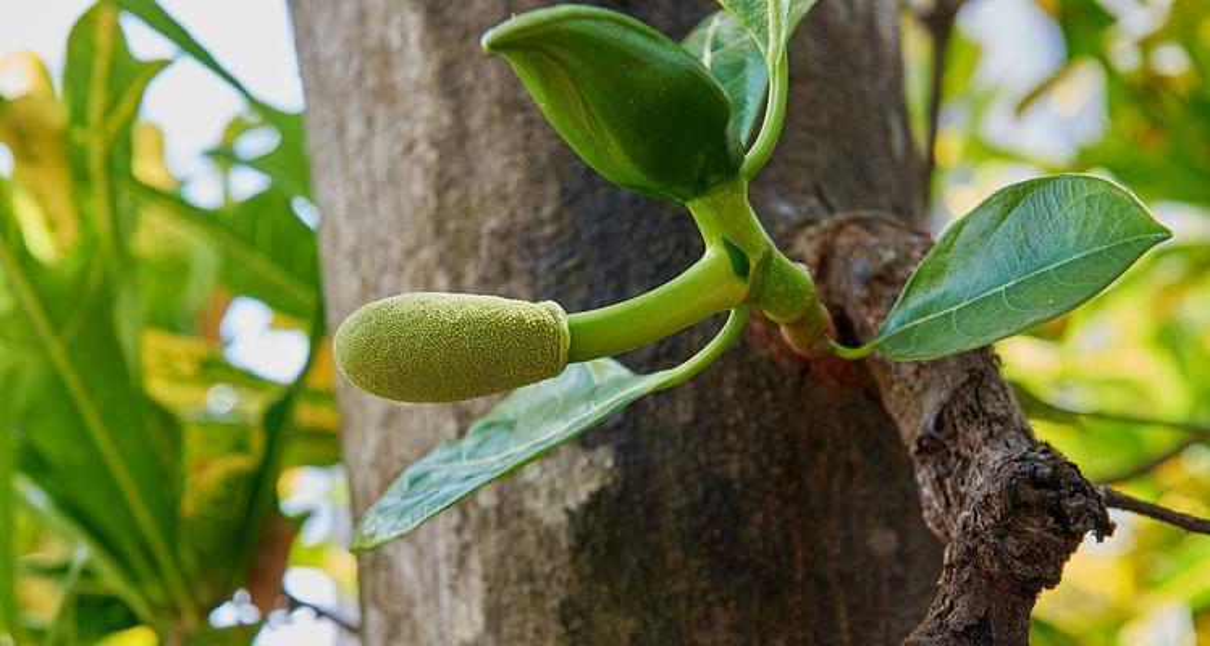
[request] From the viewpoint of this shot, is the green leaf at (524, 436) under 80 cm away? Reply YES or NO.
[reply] YES.
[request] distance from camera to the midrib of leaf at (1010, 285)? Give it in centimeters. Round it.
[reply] Around 46 cm.
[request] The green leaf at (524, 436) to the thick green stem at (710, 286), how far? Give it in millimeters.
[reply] Around 89 mm.
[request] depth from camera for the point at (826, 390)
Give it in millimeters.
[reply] Around 584 mm.
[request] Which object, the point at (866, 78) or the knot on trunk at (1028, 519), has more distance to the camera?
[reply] The point at (866, 78).
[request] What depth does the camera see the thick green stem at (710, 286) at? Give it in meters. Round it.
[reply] Around 0.46 m.
